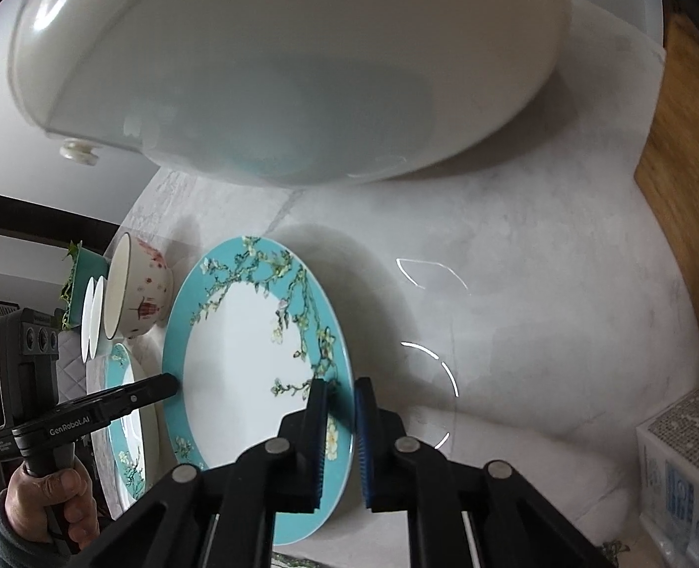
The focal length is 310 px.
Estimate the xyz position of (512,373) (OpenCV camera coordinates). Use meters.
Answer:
(0.069, 0.036, 0.112)

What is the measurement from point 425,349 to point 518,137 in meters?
0.118

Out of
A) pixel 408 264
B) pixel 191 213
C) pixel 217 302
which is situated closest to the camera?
pixel 408 264

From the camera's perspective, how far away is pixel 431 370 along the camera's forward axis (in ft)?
0.433

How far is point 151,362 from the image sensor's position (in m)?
0.292

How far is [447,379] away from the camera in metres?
0.127

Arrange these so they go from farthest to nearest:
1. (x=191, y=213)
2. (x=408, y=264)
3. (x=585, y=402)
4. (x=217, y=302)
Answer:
(x=191, y=213), (x=217, y=302), (x=408, y=264), (x=585, y=402)

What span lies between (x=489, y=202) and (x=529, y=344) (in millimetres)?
67

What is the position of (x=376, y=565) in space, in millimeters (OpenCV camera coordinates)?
(17, 149, 111)

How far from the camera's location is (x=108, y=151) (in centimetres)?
71.4

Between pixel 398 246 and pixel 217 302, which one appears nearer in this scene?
pixel 398 246

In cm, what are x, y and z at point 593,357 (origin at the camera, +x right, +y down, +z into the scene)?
(10.1, 2.7, 9.3)

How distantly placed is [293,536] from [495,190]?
0.688 ft

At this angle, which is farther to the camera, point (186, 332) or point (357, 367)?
point (186, 332)

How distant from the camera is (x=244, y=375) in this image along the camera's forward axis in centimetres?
18.0

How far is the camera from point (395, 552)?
109 mm

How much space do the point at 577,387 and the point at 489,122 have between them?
0.110m

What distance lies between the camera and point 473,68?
0.073 metres

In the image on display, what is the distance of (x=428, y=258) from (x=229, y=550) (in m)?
0.137

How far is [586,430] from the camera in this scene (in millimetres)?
86

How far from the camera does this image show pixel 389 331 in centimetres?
14.8

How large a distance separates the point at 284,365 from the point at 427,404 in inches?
3.12

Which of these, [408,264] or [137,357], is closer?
[408,264]
